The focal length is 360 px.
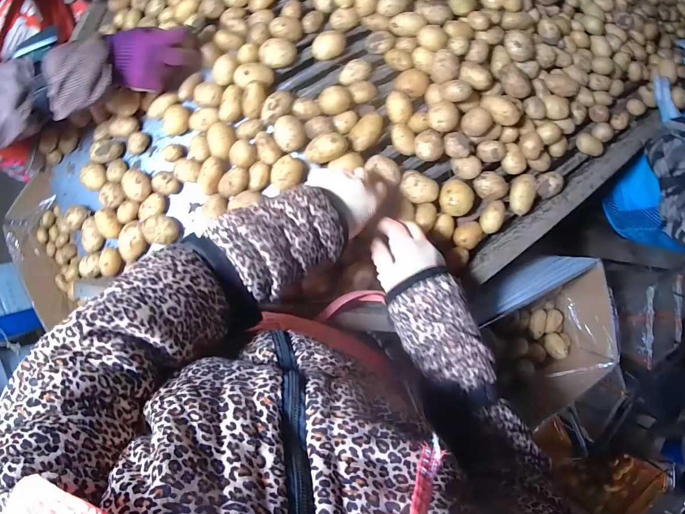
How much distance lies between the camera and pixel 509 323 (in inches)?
24.96

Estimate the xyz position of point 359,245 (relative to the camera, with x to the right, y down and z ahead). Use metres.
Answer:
(0.023, -0.015, 0.478)

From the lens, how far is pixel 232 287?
300 mm

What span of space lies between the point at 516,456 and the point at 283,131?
0.488m

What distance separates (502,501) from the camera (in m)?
0.214

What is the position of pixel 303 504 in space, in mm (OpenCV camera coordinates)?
(-25, 126, 150)

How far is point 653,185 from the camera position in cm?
51.2

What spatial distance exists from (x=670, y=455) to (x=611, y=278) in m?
0.652

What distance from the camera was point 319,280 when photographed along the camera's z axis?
1.590 feet

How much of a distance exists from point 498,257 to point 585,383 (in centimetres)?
35.6

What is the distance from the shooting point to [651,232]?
1.919ft

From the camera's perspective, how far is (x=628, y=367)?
32.99 inches

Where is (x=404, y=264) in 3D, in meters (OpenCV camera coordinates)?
(0.070, 0.008, 0.400)

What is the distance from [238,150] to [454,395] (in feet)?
1.353

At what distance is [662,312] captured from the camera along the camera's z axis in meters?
0.766

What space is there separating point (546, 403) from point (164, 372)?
0.626 metres

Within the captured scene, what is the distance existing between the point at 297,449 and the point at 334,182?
0.293 metres

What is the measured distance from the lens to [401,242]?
403mm
